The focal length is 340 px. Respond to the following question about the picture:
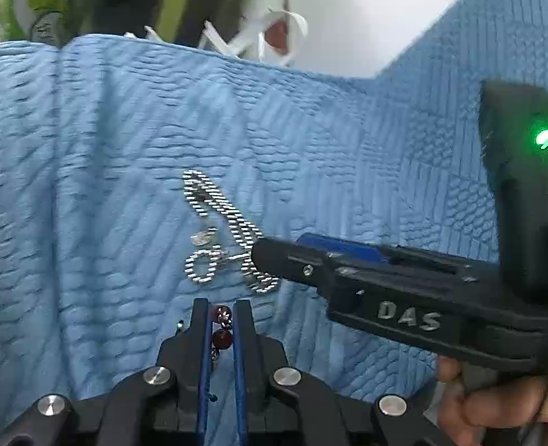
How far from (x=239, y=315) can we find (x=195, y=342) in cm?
2.2

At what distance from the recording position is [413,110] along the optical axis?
37.8cm

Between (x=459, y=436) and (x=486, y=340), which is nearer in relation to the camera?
(x=486, y=340)

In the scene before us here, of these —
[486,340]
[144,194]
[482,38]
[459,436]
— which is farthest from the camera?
[482,38]

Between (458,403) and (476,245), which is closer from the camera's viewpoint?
(458,403)

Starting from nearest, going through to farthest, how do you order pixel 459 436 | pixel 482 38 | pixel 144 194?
pixel 459 436 < pixel 144 194 < pixel 482 38

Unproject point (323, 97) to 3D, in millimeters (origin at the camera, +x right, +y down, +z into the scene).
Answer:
(60, -142, 375)

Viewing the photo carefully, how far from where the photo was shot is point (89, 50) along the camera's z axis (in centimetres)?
22.9

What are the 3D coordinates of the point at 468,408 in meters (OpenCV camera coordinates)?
(0.094, 0.084, 0.124)

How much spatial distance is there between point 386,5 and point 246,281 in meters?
0.520

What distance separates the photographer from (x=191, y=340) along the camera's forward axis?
0.094 m

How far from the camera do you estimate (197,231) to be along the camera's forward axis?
0.694ft

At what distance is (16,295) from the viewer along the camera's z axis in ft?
0.443

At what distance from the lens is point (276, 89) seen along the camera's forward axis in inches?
13.22

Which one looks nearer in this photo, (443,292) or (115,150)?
(443,292)

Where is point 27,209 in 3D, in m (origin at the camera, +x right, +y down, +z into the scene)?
(-0.134, -0.007, 0.153)

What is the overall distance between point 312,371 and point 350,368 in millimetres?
33

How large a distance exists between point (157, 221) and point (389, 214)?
227 mm

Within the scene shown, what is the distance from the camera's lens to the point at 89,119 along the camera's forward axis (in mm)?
194

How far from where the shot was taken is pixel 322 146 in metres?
0.327

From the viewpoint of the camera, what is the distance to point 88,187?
0.578 ft

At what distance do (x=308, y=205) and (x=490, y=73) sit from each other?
0.263 meters

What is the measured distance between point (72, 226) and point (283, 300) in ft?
0.450
